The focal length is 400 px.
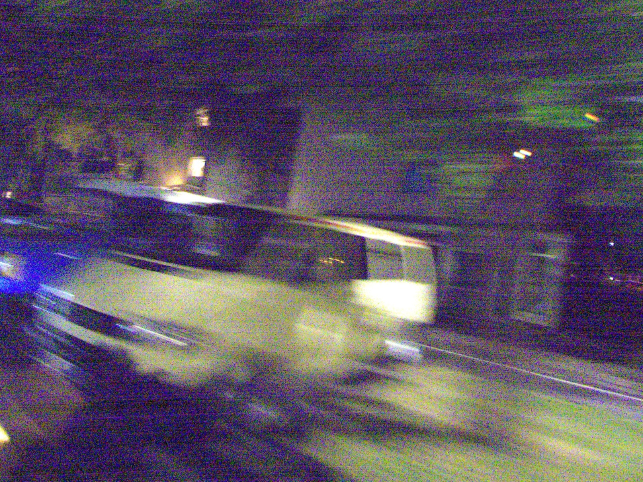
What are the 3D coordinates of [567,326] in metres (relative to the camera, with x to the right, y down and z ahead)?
(9.55, 3.20, 15.04)

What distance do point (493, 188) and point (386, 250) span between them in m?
2.13

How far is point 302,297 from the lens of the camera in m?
3.44

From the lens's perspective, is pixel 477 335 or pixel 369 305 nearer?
pixel 369 305

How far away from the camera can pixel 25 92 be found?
27.9 feet

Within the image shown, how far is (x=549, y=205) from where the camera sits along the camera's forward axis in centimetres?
1240

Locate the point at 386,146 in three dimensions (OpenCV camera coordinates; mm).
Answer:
(608, -843, 3703)

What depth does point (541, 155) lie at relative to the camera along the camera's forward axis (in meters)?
3.07

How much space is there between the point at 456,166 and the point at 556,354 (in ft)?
21.3

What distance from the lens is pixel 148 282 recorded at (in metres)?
2.81

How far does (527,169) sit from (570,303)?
20392mm

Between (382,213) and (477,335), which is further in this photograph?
(382,213)

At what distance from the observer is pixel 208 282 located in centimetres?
279

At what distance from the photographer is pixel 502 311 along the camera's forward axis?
3.01 meters

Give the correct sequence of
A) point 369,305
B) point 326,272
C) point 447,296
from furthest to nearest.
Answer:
point 447,296 > point 369,305 > point 326,272

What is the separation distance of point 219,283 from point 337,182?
14426 millimetres

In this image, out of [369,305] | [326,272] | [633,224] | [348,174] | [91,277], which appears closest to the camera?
[91,277]

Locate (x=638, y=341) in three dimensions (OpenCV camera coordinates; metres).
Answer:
(10.32, 3.14, 12.53)

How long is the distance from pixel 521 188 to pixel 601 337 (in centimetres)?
1411

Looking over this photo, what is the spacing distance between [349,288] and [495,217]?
1.64 meters

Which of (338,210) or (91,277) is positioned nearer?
(91,277)

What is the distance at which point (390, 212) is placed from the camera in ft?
50.5

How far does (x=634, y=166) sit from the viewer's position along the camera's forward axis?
2.93 meters
